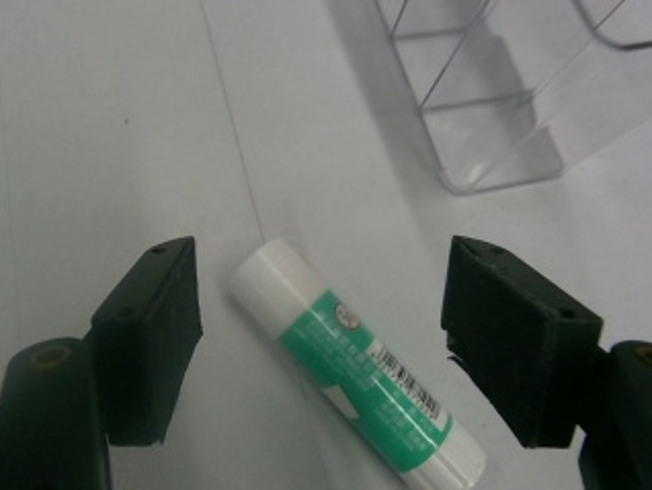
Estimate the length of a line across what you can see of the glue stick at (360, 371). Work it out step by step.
Real size: about 2.4 cm
Endpoints: (330, 400), (385, 348)
Size in pixels = sqrt((385 - 330)^2 + (400 - 348)^2) = 76 px
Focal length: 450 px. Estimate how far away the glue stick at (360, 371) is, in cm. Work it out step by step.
Depth = focal length * real size / size in pixels = 450 * 2.4 / 76 = 14.2 cm
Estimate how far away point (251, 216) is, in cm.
17.7
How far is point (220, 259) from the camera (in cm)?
17.0
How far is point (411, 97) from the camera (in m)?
0.202
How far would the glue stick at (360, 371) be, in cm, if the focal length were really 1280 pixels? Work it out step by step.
Depth = focal length * real size / size in pixels = 1280 * 2.4 / 76 = 40.4 cm
